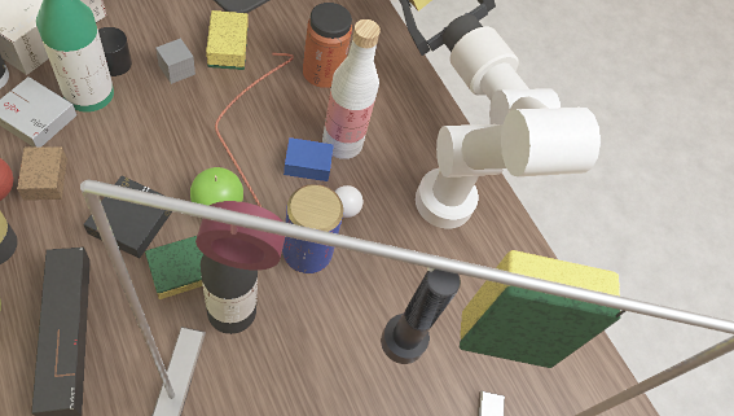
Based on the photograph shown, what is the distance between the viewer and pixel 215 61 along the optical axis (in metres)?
0.975

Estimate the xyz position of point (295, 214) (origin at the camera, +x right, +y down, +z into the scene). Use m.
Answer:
(-0.082, 0.007, 0.751)

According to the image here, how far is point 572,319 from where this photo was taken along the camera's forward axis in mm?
386

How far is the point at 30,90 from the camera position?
0.887m

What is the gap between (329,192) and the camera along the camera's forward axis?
2.533 ft

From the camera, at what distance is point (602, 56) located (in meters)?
2.292

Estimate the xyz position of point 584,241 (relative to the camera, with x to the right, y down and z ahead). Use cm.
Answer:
(62.6, 9.6, 190.6)

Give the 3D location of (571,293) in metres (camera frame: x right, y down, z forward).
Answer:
(0.109, 0.046, 0.355)

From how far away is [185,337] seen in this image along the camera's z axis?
2.537ft

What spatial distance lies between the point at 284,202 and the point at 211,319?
196mm

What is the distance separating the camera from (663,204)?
2017 millimetres

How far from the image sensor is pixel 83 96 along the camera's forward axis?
0.886m

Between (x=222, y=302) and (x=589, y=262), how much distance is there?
1.409 m

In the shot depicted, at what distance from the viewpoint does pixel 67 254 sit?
30.33 inches
